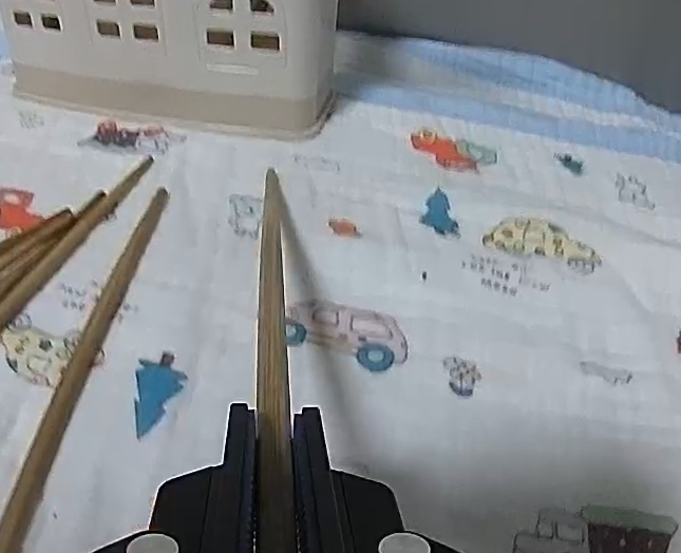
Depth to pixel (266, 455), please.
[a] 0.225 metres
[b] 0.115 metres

b

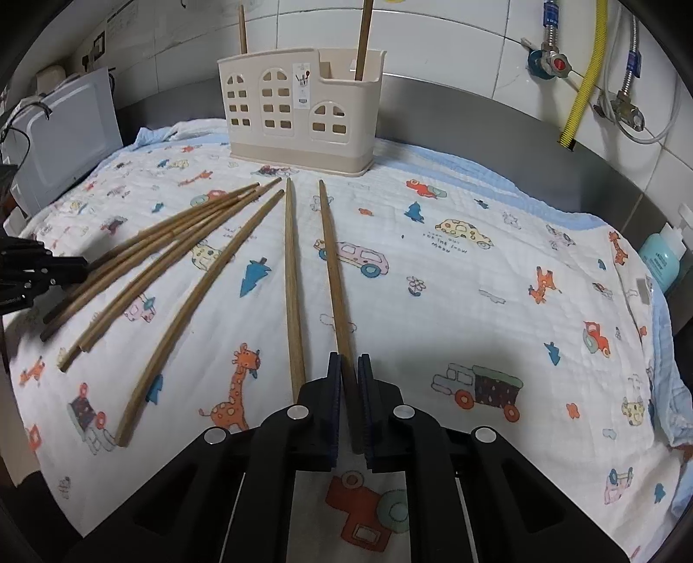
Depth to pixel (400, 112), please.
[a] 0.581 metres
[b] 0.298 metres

b

